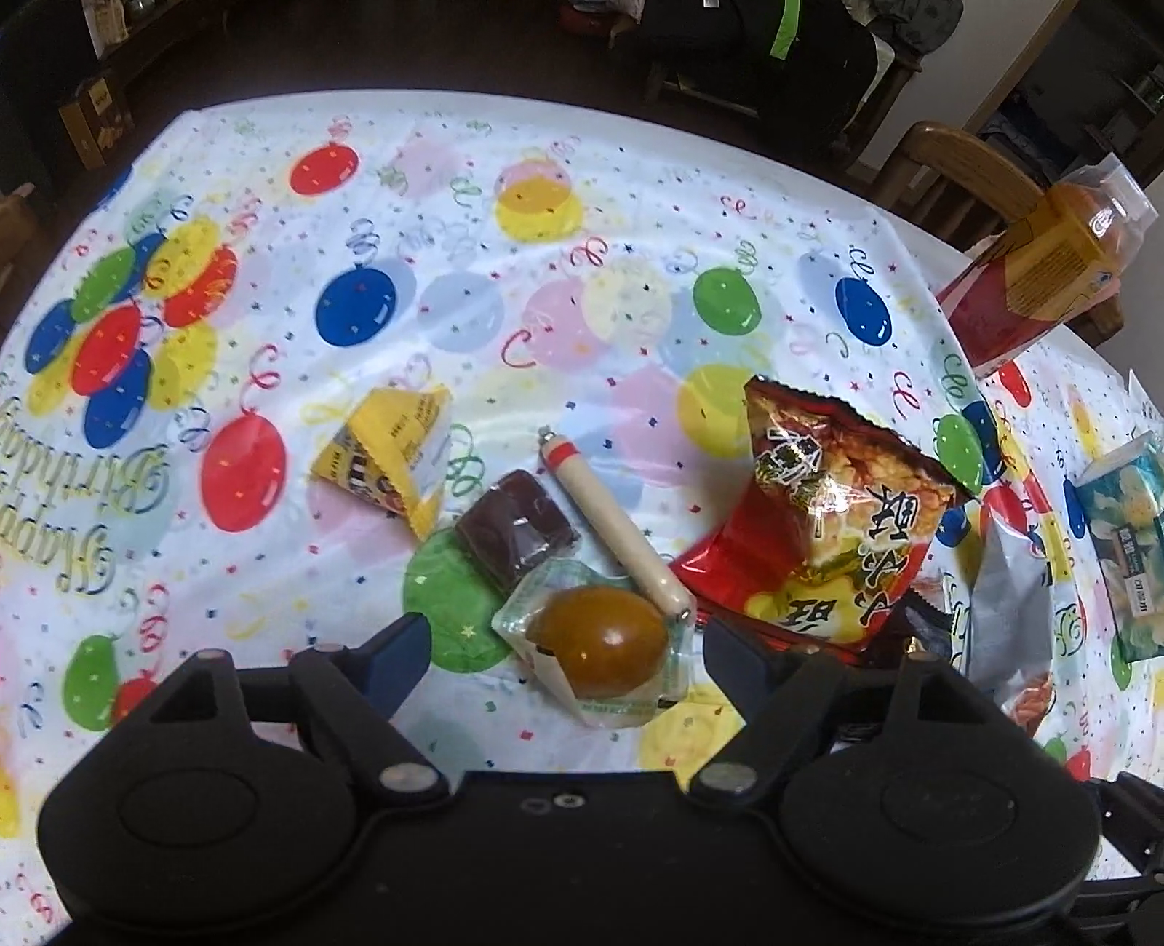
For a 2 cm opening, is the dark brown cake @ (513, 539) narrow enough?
No.
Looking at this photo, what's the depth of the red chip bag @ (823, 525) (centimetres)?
15.9 cm.
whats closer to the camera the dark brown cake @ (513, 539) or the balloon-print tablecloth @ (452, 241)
The dark brown cake.
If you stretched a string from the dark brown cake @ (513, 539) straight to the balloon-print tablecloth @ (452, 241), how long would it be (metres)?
0.156 m.
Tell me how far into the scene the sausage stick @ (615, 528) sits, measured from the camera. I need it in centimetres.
19.4 cm.
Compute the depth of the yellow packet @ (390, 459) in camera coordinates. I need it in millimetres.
159 mm.
